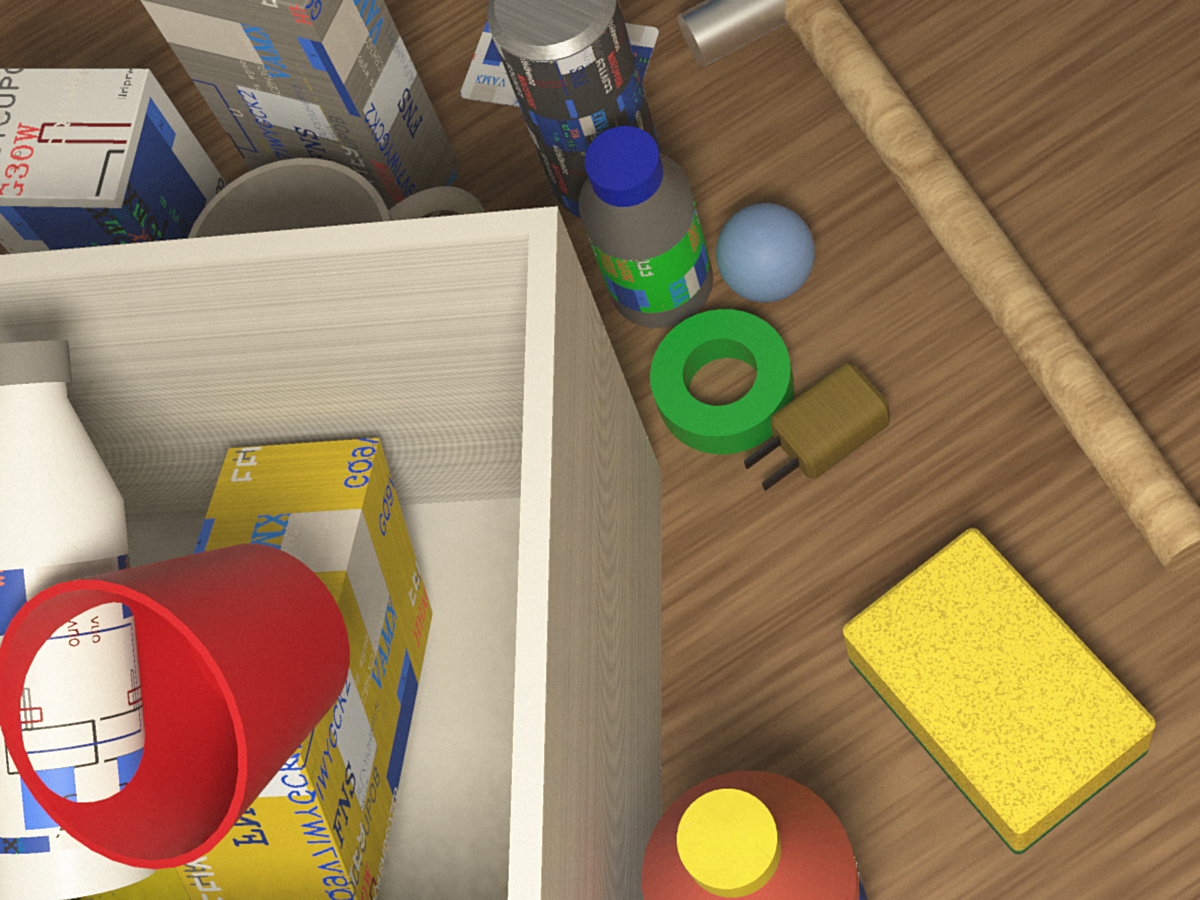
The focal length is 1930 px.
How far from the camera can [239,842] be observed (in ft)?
2.19

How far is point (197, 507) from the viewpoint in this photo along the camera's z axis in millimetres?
844

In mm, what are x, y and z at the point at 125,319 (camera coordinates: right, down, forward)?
(-168, -46, 685)

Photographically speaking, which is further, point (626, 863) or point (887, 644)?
point (887, 644)

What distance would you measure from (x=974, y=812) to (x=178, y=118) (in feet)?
1.45

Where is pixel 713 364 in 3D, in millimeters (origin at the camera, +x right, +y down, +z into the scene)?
(50, -37, 842)

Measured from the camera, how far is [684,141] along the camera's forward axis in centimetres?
89.2

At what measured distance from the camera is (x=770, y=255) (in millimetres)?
814

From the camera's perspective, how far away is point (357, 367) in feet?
2.35

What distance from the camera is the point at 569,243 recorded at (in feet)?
2.12

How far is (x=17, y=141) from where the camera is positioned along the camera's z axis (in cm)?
80.0

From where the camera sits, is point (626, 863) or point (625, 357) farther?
point (625, 357)

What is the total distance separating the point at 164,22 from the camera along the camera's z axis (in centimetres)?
79.1

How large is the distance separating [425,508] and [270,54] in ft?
0.66

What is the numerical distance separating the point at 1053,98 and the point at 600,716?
387 mm

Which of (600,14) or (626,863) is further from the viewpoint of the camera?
(600,14)

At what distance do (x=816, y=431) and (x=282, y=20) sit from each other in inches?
10.61
